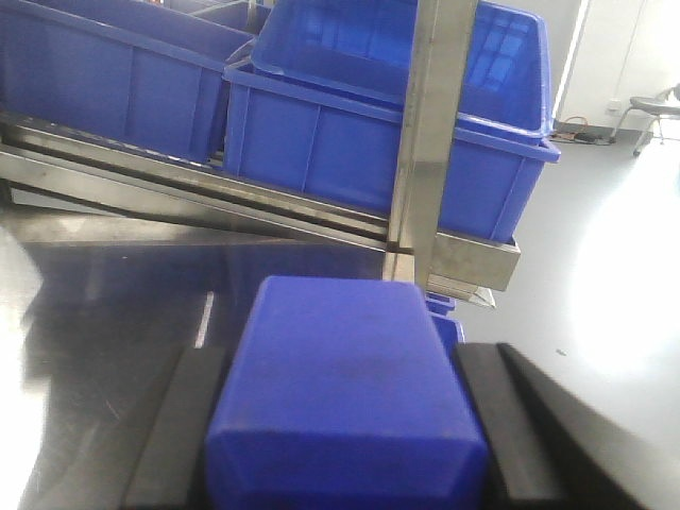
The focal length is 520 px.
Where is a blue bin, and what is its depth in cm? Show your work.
Pixel: (345, 413)
Endpoints: (222, 393), (464, 393)
Size in the image = 464 - 222 = 242 px
True size ≈ 3.9 cm
Distance = focal length · true size / size in the image = 520 · 3.9 / 242 = 8.4 cm
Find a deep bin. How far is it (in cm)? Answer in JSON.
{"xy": [338, 153], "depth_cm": 76.0}
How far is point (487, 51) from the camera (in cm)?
98.8
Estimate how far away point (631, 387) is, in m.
1.863
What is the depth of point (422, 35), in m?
0.606
